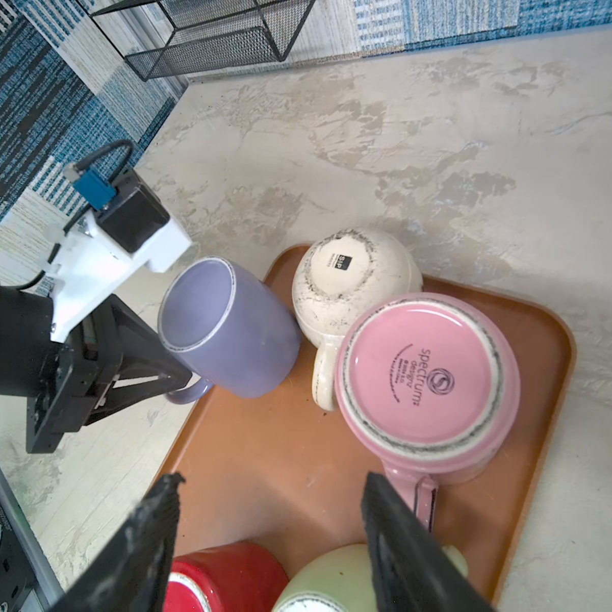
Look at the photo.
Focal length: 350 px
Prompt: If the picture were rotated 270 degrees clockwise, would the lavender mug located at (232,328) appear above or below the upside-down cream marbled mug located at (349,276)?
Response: below

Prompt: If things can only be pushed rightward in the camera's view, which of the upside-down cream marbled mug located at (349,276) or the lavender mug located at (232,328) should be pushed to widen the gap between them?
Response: the upside-down cream marbled mug

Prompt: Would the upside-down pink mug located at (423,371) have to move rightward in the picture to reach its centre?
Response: no

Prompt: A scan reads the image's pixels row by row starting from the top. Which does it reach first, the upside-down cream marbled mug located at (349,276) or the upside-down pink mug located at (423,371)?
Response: the upside-down cream marbled mug

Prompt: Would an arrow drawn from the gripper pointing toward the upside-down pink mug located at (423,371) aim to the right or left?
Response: right

